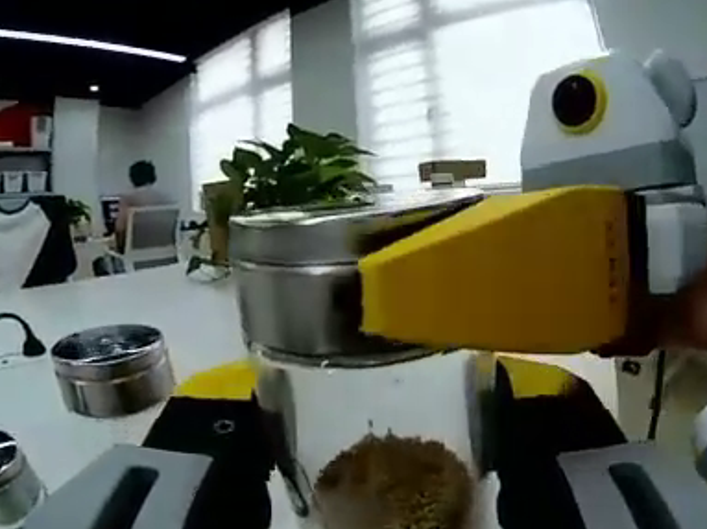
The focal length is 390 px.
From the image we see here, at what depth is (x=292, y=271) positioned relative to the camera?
0.217 ft

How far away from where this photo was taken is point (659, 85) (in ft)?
0.370

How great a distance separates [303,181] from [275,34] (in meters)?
2.908

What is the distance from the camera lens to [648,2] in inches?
51.76

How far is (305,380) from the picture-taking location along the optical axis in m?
0.072

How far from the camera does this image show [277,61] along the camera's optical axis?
9.954ft

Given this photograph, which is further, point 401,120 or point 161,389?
point 401,120

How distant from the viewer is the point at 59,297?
2.318ft

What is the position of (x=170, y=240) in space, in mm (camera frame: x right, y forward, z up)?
(-1267, 2479, 121)

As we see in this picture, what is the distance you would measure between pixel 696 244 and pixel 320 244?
8.4cm

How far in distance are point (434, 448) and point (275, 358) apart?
3.7cm

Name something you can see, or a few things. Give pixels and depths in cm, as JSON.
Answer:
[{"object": "steel cap", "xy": [299, 288], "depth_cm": 6.6}, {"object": "seasoning bottle", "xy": [383, 481], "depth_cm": 7.4}, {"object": "low steel-lidded jar", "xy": [111, 367], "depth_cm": 12.2}]

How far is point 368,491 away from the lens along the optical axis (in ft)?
0.247

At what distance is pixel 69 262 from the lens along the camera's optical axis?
0.905 metres

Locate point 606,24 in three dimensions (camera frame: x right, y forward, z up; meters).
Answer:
(1.428, 1.518, 1.290)

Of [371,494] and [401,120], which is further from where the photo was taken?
[401,120]

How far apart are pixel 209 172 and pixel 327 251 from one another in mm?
4170

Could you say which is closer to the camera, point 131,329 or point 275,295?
point 275,295
